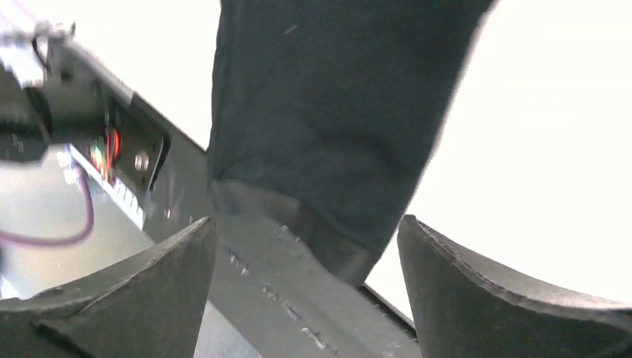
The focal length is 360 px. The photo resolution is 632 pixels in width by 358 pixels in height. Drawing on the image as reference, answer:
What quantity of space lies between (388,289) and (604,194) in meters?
0.14

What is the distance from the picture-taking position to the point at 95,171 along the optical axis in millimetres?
400

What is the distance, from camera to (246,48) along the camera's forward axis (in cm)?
27.1

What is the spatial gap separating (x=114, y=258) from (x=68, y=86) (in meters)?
0.20

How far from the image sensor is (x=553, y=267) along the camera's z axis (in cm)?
20.9

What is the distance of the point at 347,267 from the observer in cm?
27.3

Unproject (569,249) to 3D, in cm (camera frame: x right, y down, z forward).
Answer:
(14.1, 3.9, 20.3)

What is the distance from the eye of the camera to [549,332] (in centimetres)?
5.6

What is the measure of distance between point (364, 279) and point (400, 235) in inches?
5.18

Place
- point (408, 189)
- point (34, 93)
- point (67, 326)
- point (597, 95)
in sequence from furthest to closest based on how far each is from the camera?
point (34, 93) → point (408, 189) → point (597, 95) → point (67, 326)

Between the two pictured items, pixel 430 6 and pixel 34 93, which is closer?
pixel 430 6

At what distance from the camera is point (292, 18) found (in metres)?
0.25

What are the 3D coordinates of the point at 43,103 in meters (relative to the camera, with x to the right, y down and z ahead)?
(-0.247, -0.068, 0.316)

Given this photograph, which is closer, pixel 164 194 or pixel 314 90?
pixel 314 90

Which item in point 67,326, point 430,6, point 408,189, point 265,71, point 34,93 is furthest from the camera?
point 34,93

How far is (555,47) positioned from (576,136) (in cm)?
4.7

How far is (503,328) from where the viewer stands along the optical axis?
70 mm

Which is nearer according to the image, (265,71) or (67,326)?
(67,326)

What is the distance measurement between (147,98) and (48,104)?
8.5cm

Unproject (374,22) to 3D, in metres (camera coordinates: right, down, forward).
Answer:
(0.035, -0.097, 0.222)

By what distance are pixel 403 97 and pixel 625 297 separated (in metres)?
0.16

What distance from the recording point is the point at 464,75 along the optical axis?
0.681ft

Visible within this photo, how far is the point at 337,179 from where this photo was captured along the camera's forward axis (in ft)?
0.85
